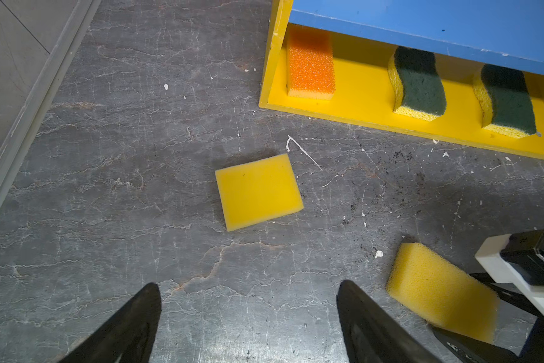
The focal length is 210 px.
From the camera's viewpoint, does the blue board @ (x=492, y=31) sit closer or farther than the orange sponge @ (x=311, y=79)?
A. farther B. closer
Answer:
B
In the photo, which way is away from the blue board @ (x=492, y=31) for the gripper, vertically speaking?
A. down B. up
Answer:
A
If the robot picked up the blue board @ (x=492, y=31), which horizontal direction would it need to carry it to reach the orange sponge @ (x=311, y=79)?
A. right B. left
Answer:
B
Along the horizontal axis of the image, is the orange sponge @ (x=311, y=79) left or right of the yellow rectangular foam sponge @ (x=438, y=291)?
A. right B. left
Answer:
B
In the camera view, which horizontal direction from the gripper is the green sponge @ (x=415, y=79) in?
A. left B. right
Answer:
B
Along the camera's depth axis, is the green sponge @ (x=415, y=79) farther or closer than the blue board @ (x=492, y=31)?
A. farther B. closer
Answer:
A
Which direction on screen, down or up, brings the orange sponge @ (x=311, y=79) to the yellow rectangular foam sponge @ (x=438, y=291)?
A. up B. down
Answer:
B
